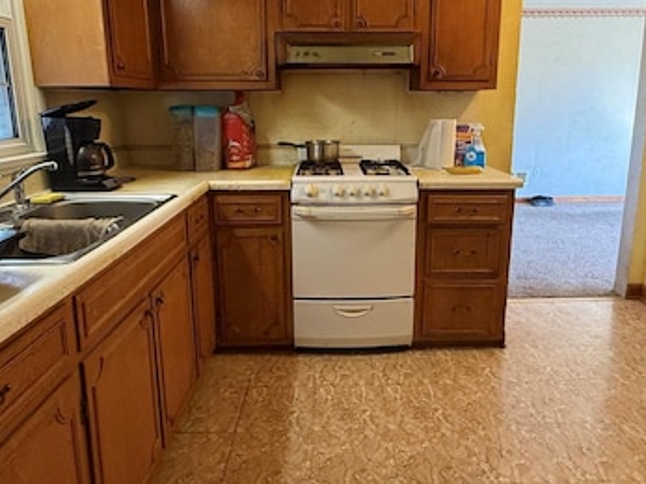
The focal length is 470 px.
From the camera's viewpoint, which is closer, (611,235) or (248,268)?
(248,268)

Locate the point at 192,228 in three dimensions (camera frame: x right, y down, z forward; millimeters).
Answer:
(-548, -74, 2058)

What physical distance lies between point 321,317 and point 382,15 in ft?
5.18

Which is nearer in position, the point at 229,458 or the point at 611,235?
the point at 229,458

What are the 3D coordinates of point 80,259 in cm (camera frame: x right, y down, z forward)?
(-58, 3, 118)

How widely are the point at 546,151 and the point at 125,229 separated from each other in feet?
18.1

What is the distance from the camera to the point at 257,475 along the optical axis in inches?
69.4

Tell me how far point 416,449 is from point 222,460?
71 centimetres

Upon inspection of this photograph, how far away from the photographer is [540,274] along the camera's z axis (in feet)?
11.6

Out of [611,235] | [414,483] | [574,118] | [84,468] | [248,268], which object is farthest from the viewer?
[574,118]

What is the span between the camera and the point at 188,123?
8.30 ft

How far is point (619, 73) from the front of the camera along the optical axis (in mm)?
5379

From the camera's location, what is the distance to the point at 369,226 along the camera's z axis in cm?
230

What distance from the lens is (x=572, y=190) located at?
5822 mm

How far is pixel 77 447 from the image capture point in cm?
122

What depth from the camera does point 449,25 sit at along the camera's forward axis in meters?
2.35

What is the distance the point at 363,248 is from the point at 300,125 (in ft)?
2.94

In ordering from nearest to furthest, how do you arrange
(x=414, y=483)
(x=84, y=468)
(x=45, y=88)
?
(x=84, y=468)
(x=414, y=483)
(x=45, y=88)

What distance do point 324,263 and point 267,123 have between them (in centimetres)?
95

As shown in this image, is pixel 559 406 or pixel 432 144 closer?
pixel 559 406

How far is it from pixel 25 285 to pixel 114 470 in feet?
2.18

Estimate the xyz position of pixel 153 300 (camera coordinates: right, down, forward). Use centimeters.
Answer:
(-56, 18, 165)

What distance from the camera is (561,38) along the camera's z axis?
5288mm
